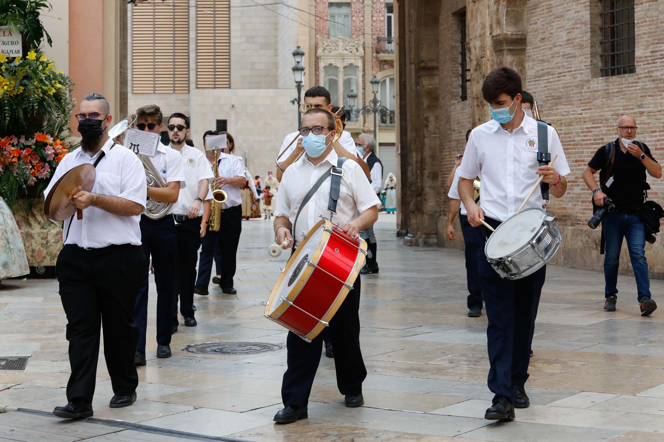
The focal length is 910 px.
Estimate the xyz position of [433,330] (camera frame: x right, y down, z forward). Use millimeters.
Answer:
(989, 1068, 8828)

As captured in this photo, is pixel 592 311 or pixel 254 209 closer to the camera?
pixel 592 311

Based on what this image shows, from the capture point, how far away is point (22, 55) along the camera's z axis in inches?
545

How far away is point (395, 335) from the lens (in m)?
8.58

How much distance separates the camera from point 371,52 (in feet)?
171

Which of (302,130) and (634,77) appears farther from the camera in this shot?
(634,77)

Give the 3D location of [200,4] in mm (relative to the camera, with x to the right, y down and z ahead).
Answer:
(-7198, -11825, 49375)

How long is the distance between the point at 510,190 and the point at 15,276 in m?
8.88

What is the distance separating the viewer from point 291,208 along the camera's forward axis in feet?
19.2

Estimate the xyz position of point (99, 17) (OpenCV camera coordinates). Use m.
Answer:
(-4.13, -3.61, 16.08)

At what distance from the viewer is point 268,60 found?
49.4 m

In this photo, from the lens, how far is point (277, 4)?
48.5m

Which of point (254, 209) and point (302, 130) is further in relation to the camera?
point (254, 209)

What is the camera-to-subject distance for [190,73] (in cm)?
4944

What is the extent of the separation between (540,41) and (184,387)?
11388mm

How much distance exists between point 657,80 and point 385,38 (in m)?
39.9

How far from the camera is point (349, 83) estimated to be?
5184cm

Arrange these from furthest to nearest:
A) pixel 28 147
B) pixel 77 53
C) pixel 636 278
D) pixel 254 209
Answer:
pixel 254 209, pixel 77 53, pixel 28 147, pixel 636 278

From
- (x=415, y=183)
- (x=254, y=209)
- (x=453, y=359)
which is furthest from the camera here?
(x=254, y=209)

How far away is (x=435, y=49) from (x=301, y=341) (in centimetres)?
1614

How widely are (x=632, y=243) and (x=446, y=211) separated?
10.6 meters

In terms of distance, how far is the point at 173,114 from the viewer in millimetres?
8867

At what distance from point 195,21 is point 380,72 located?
10.9m
